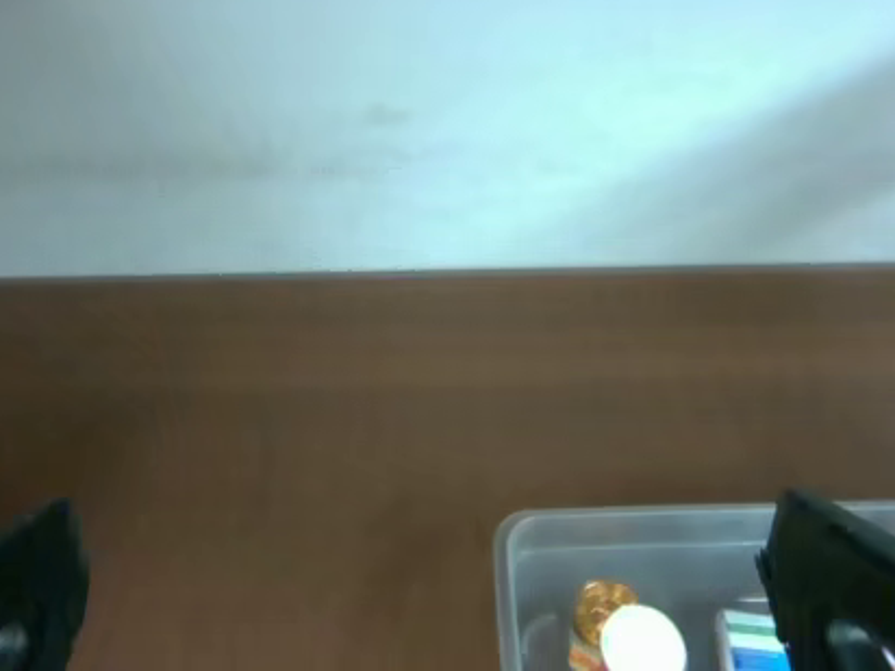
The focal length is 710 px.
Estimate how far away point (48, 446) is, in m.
0.558
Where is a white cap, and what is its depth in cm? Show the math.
Position in the image: (639, 637)
Opposite edges: (600, 637), (681, 637)
Span in the image = 681 - 600 = 81 px
Actual span ≈ 3.4 cm
Distance from the camera = focal length × actual span / span in the image = 710 × 3.4 / 81 = 29.8 cm
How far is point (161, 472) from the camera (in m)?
0.539
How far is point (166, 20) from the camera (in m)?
0.558
